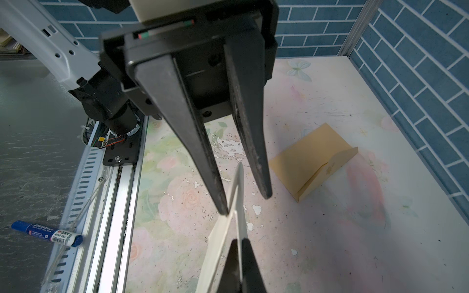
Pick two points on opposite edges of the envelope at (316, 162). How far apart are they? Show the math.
Real size ≈ 11.0 cm
Opposite edges: (299, 140), (328, 176)
Size in the image = sqrt((328 - 299)^2 + (176 - 140)^2) = 46 px
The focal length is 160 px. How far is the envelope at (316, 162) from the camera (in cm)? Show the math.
Depth = focal length * real size / size in the image = 160 * 11.0 / 46 = 38.3 cm
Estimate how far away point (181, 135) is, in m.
0.08
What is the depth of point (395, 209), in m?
0.37
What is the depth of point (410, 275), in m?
0.31
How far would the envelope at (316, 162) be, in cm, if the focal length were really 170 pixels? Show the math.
Depth = focal length * real size / size in the image = 170 * 11.0 / 46 = 40.7 cm
